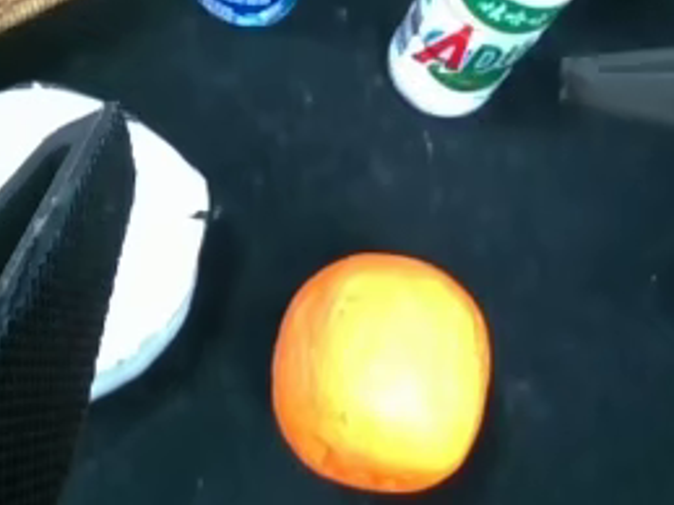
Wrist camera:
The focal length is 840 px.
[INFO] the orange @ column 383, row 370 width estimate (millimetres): 69
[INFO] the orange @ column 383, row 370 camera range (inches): 10
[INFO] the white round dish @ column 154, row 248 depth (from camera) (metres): 0.28
